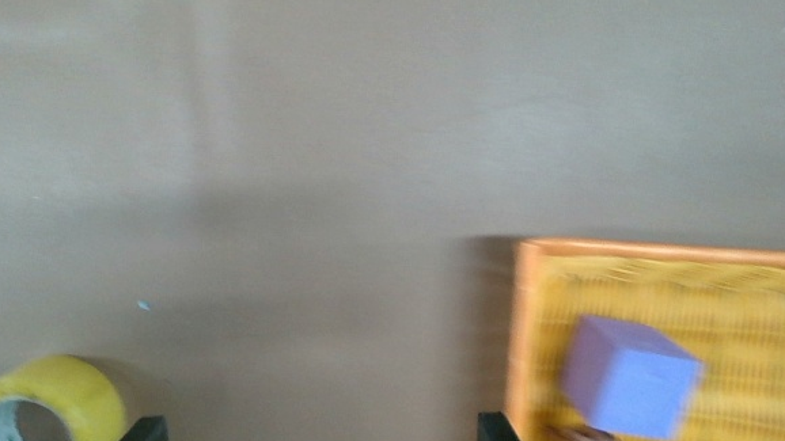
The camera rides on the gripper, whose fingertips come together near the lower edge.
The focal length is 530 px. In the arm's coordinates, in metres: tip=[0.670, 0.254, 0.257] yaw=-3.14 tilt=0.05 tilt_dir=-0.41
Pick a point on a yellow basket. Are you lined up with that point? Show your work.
Yellow basket: pixel (720, 301)
Where the gripper would land: (359, 274)
Gap right in the image ≈ 0.282 m
Gap up in the image ≈ -0.022 m
Image right, in the arm's axes = (cos(yaw), sin(yaw)) = (cos(-3.14), sin(-3.14)) = (-1.000, -0.002)
Image up, in the arm's axes = (-sin(yaw), cos(yaw)) = (0.002, -1.000)
Move = gap right · image right + gap up · image up = 0.282 · (-1.000, -0.002) + (-0.022) · (0.002, -1.000) = (-0.282, 0.021) m
Target = tip + move = (0.670, 0.254) + (-0.282, 0.021) = (0.388, 0.275) m
Length of the move = √((-0.282)² + 0.021²) = 0.283 m
Lined up (within 0.02 m)? 0.283 ≥ 0.02, so no
